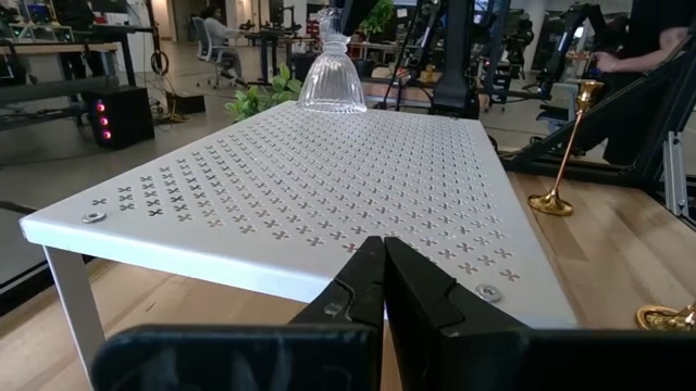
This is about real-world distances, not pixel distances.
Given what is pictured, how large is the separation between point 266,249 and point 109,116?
3.663m

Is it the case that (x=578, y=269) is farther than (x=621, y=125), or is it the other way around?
(x=621, y=125)

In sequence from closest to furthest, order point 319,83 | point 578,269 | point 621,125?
point 319,83, point 578,269, point 621,125

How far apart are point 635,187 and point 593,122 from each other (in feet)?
0.496

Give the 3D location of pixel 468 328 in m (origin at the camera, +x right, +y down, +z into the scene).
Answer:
(0.019, 0.021, 0.057)

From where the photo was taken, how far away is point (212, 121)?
3.981 m

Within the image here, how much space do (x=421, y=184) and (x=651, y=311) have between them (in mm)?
310

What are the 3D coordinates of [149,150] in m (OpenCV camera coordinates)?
(-1.772, -0.425, 3.087)

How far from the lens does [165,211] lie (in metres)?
0.169

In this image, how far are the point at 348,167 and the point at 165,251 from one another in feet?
0.397

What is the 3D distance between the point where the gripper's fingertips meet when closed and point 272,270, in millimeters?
49

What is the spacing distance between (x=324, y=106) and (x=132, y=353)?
32.6 centimetres

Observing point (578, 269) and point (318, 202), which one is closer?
point (318, 202)

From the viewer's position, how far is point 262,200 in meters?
0.183

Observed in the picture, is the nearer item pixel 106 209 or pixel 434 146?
pixel 106 209

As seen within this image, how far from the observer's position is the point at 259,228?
6.26 inches

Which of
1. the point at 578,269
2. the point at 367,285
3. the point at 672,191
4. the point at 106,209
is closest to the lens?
the point at 367,285

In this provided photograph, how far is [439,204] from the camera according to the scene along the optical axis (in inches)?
7.47

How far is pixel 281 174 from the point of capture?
0.216 metres

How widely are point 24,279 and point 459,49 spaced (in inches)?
26.56

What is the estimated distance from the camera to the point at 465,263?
5.57 inches

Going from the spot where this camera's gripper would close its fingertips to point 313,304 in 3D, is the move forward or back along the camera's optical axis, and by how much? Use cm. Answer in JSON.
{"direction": "back", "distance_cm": 4.4}

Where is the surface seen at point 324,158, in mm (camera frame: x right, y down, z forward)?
(-18, -28, 243)

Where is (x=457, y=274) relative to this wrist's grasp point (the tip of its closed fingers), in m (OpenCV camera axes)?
(0.031, 0.010, 0.025)

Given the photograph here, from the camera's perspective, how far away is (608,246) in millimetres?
467

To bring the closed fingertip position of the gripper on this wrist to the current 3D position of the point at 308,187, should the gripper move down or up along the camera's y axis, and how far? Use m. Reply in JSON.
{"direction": "up", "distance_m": 0.025}

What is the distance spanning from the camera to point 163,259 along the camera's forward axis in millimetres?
148
